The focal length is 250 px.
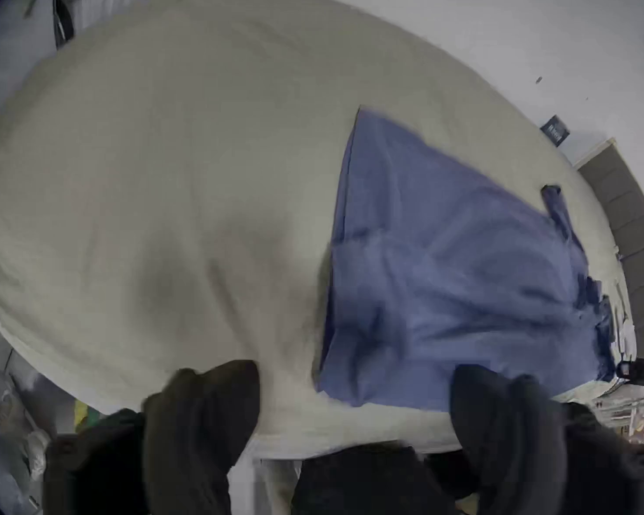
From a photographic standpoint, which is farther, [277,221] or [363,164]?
[363,164]

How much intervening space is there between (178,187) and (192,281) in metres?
0.075

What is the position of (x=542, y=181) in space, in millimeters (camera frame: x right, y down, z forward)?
(532, -193, 423)

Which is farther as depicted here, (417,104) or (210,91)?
(417,104)

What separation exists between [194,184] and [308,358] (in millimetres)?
152

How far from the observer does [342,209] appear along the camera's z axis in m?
0.204

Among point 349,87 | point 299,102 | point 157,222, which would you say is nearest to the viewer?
point 157,222

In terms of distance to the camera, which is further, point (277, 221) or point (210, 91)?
point (210, 91)

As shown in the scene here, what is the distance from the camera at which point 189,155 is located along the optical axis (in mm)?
179

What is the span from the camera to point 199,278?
15.2cm

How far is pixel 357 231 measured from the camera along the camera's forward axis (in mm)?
197

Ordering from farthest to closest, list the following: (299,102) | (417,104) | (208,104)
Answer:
(417,104) > (299,102) > (208,104)

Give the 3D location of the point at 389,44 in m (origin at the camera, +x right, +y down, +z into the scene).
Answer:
(0.140, -0.514, 0.433)

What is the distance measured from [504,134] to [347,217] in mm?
539

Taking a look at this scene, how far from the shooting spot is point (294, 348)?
157mm

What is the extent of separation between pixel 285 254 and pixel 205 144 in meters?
0.122

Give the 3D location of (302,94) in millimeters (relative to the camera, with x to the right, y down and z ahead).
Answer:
(-28, -186, 246)

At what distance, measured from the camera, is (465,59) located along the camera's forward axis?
0.704m

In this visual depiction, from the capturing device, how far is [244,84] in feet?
0.747

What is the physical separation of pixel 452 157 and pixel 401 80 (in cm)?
18.7

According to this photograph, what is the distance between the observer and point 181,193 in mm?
167

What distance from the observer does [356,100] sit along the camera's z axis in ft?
0.891

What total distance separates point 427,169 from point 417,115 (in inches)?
4.72
